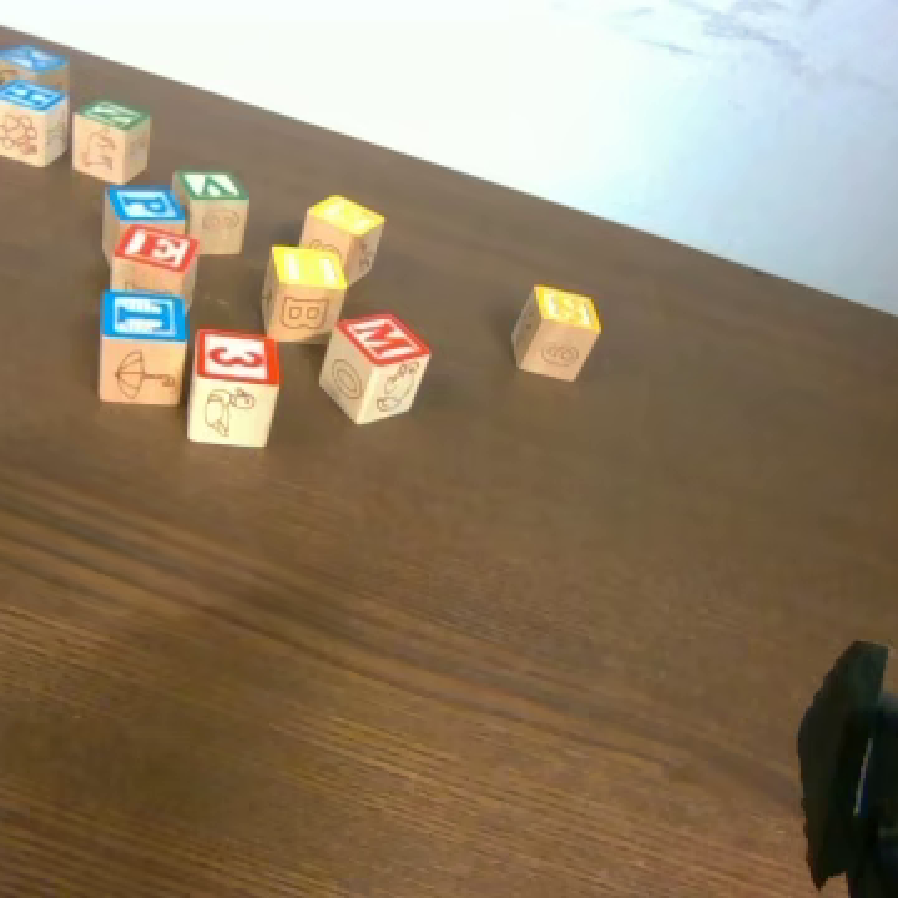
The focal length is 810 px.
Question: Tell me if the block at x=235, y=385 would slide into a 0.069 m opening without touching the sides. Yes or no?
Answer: yes

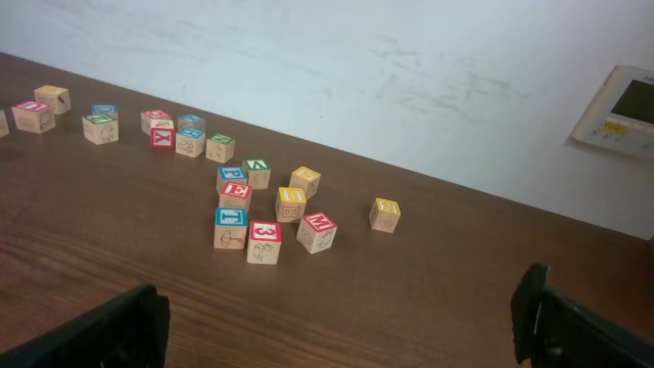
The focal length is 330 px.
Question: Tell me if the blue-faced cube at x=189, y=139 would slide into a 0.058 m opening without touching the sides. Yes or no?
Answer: yes

